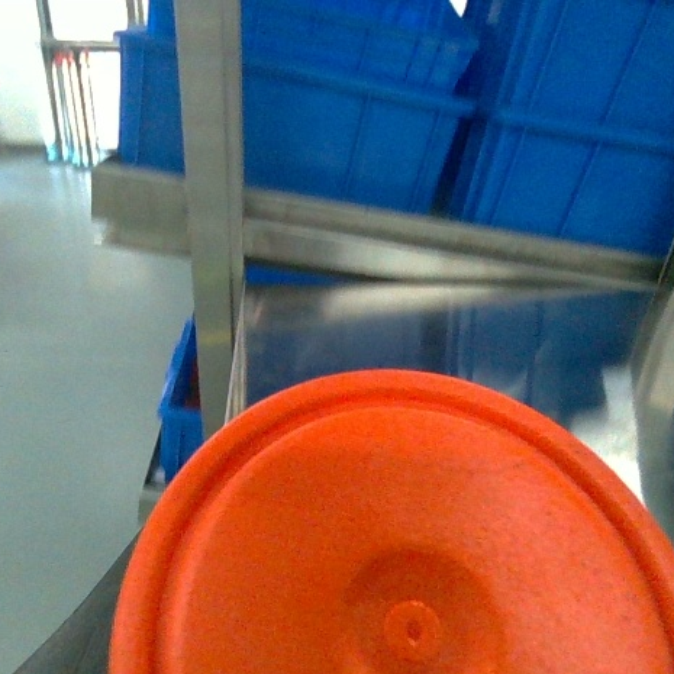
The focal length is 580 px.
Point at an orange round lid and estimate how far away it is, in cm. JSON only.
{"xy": [409, 551], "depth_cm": 7.7}
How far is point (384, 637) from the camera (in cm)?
7.3
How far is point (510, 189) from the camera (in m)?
0.775
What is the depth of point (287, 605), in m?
0.074
